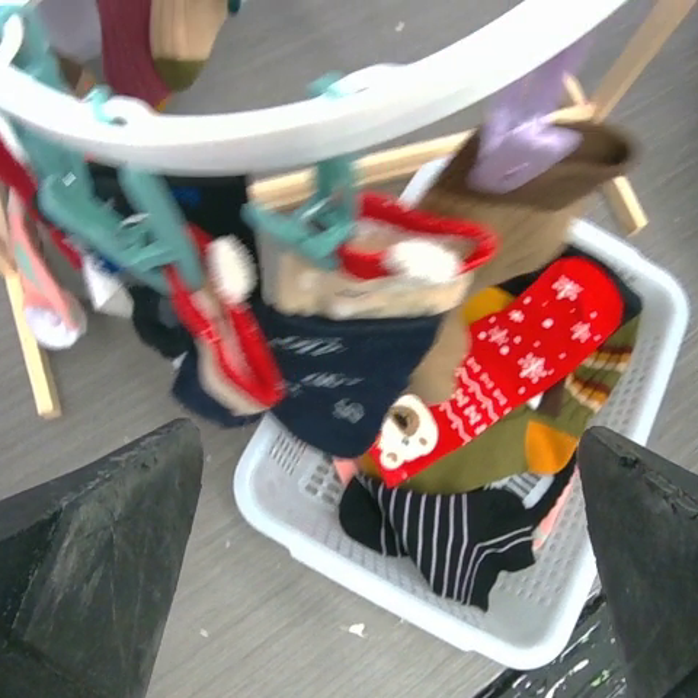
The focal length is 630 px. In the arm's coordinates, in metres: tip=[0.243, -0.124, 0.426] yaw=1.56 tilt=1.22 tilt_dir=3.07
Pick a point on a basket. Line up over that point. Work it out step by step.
Basket: pixel (288, 487)
Spot straight below the gripper: (323, 530)
Offset right in the image ~ -0.028 m
Offset up in the image ~ 0.035 m
Image right, in the arm's axes = (cos(yaw), sin(yaw)) = (cos(1.56), sin(1.56)) = (0.011, 1.000)
Image up, in the arm's axes = (-sin(yaw), cos(yaw)) = (-1.000, 0.011)
Move = offset right * image right + offset up * image up = -0.028 * (0.011, 1.000) + 0.035 * (-1.000, 0.011) = (-0.035, -0.028) m
Goal = tip + move = (0.243, -0.124) + (-0.035, -0.028) = (0.208, -0.152) m
Distance to move = sqrt((-0.035)**2 + (-0.028)**2) = 0.045 m
Lined up already (within 0.02 m)? 0.045 >= 0.02, so no
